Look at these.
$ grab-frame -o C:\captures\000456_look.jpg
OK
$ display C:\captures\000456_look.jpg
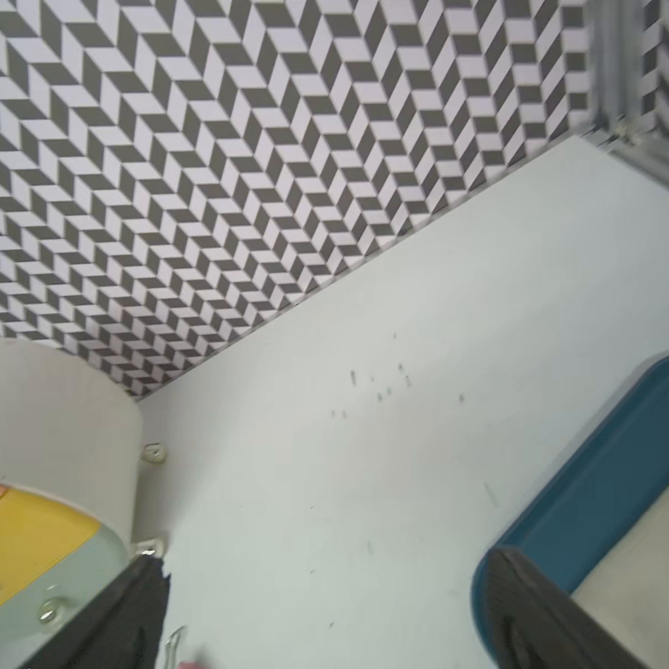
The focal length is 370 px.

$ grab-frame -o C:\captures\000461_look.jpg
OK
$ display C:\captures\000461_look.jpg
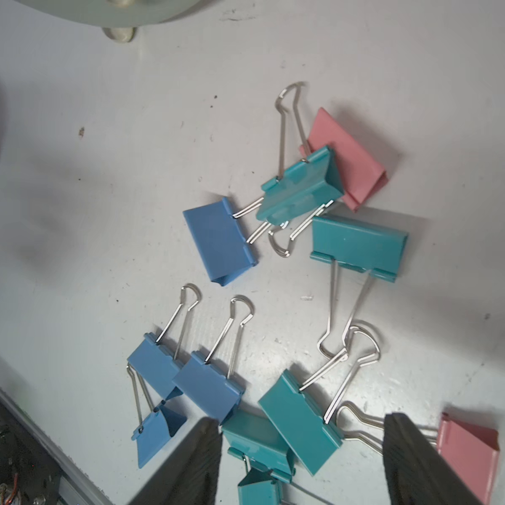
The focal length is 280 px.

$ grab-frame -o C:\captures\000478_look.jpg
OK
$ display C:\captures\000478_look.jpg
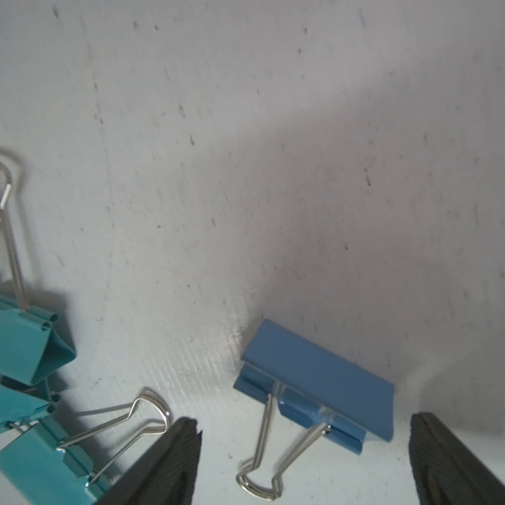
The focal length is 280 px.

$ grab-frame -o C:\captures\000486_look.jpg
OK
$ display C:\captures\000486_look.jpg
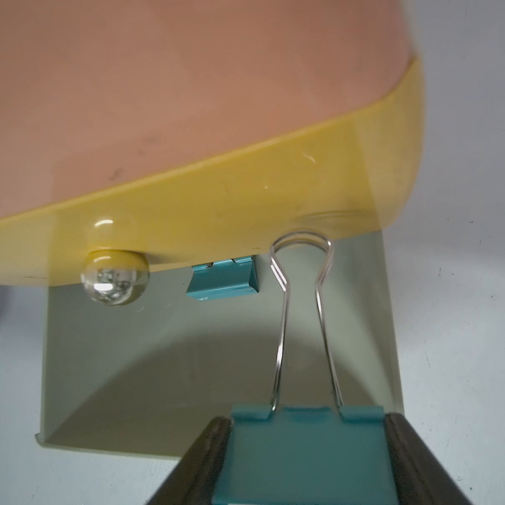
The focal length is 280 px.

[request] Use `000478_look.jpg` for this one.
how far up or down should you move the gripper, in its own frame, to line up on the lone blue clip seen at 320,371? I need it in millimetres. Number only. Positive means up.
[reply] +18
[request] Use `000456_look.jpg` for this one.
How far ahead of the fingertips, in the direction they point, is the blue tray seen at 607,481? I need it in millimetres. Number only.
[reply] 102
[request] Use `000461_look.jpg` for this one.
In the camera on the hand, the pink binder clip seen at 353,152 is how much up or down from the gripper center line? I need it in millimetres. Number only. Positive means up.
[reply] +70
